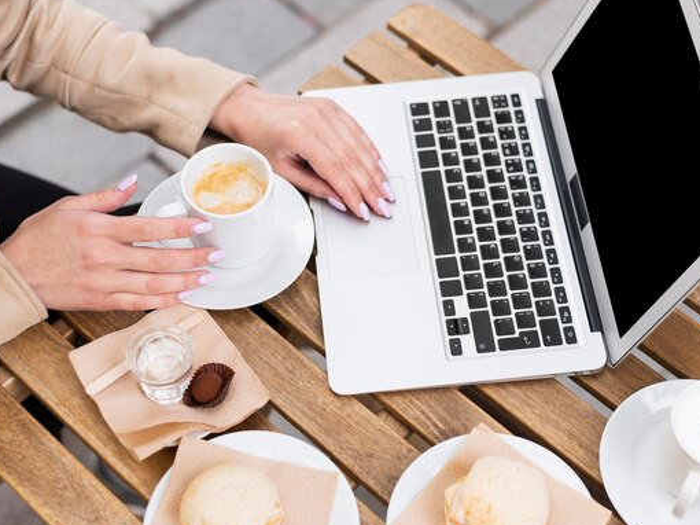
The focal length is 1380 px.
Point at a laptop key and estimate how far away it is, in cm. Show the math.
Location: (437, 213)
Edge pixels: (430, 171), (445, 254)
Span in pixels = √((445 - 430)² + (254 - 171)²) = 84 px
Physical span ≈ 7.7 cm
Distance from the camera = focal length · physical span / span in pixels = 1380 · 7.7 / 84 = 126.5 cm
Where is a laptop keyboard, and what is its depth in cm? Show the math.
Location: (490, 228)
Edge pixels: (460, 99), (518, 349)
Span in pixels = √((518 - 460)² + (349 - 99)²) = 257 px
Physical span ≈ 23.0 cm
Distance from the camera = focal length · physical span / span in pixels = 1380 · 23.0 / 257 = 123.5 cm
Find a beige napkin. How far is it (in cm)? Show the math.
Location: (176, 417)
Edge pixels: (83, 385), (264, 385)
Span in pixels = 264 - 83 = 181 px
Physical span ≈ 14.9 cm
Distance from the camera = focal length · physical span / span in pixels = 1380 · 14.9 / 181 = 113.6 cm
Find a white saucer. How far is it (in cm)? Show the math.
Location: (264, 268)
Edge pixels: (140, 243), (312, 250)
Span in pixels = √((312 - 140)² + (250 - 243)²) = 172 px
Physical span ≈ 15.1 cm
Distance from the camera = focal length · physical span / span in pixels = 1380 · 15.1 / 172 = 121.2 cm
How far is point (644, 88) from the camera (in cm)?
115.4
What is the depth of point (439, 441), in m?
1.14
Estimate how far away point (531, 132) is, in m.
1.29
